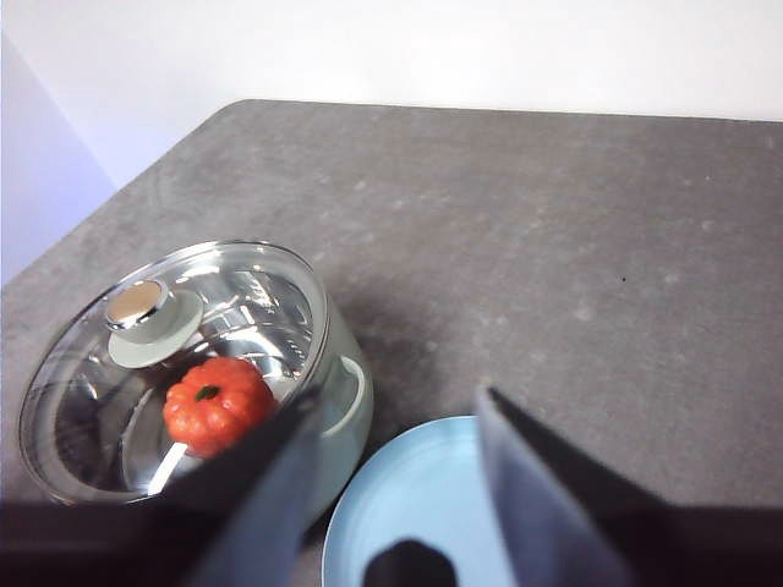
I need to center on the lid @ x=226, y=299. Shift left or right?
Left, no doubt.
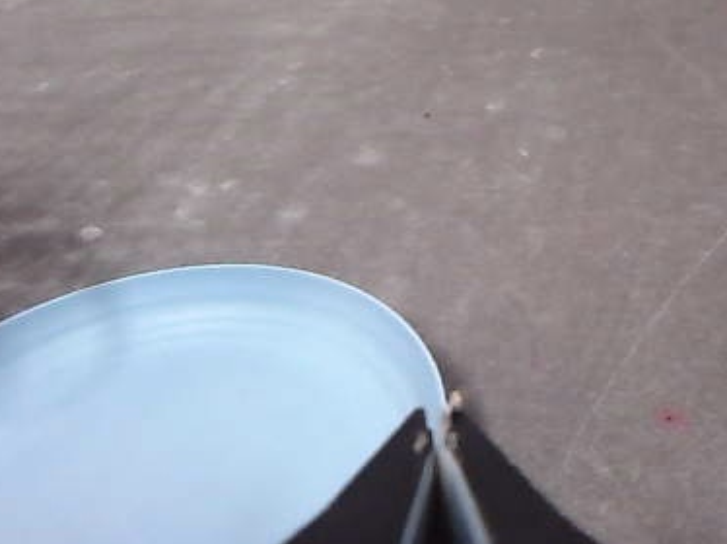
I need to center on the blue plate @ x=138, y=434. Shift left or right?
Left, no doubt.
